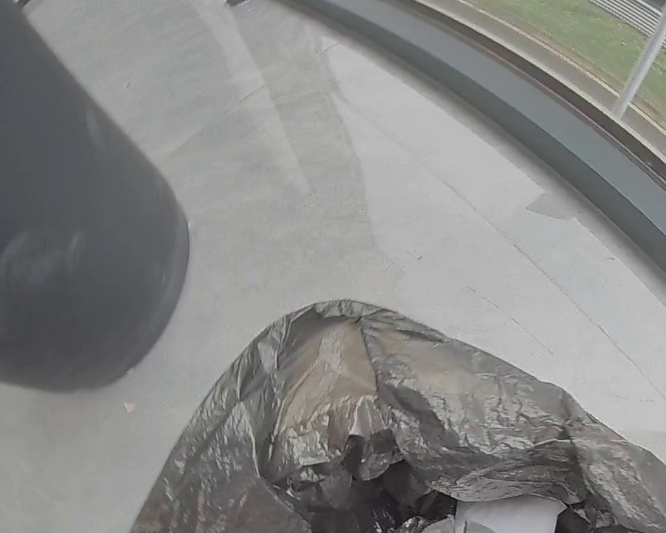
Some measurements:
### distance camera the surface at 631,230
about 32.8 cm

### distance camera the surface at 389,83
about 51.9 cm

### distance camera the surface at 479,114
about 45.7 cm

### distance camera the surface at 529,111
about 39.1 cm

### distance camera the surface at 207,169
about 53.5 cm

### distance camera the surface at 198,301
about 44.4 cm

